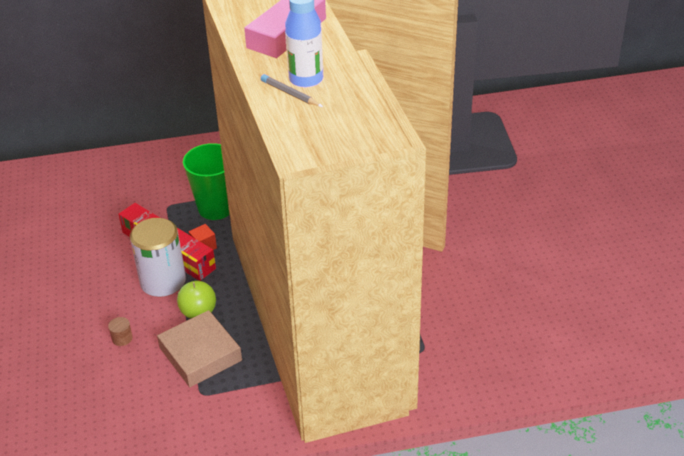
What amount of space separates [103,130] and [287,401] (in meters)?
0.811

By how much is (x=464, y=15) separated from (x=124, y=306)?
0.737 meters

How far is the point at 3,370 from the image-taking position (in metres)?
1.592

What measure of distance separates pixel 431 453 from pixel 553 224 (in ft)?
3.090

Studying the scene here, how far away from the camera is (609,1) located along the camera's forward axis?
1.806m

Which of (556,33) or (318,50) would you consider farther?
(556,33)

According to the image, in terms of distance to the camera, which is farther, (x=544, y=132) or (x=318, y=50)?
(x=544, y=132)

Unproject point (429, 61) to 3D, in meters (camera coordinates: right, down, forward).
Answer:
(0.125, -0.239, 1.526)

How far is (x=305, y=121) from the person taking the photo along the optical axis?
1.245 meters

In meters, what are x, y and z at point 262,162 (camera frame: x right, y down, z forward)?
(-0.095, -0.079, 1.267)

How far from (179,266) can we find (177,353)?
170mm

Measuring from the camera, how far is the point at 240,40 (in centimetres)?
138.2

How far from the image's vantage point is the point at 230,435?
1491 millimetres

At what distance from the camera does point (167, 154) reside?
197.8cm

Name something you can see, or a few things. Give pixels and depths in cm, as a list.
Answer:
- cup (207, 186): 177.1 cm
- cube (204, 236): 175.7 cm

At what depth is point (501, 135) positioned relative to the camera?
6.488 ft

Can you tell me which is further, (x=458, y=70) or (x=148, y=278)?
(x=458, y=70)

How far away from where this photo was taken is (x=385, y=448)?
148.8 cm
